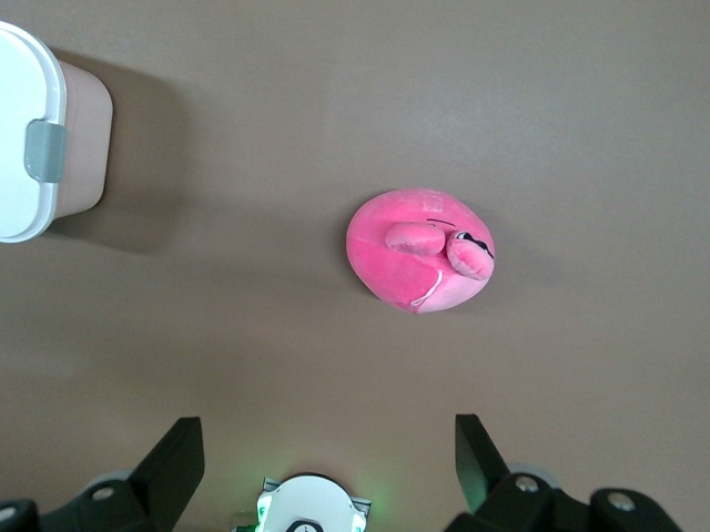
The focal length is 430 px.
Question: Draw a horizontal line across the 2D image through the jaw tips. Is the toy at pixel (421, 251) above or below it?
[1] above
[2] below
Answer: 1

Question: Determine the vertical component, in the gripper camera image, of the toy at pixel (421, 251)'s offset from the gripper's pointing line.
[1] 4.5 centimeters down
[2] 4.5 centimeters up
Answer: 2

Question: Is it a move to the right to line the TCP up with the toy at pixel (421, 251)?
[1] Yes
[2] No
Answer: 1

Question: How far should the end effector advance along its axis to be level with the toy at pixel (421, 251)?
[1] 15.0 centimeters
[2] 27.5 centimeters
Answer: 2

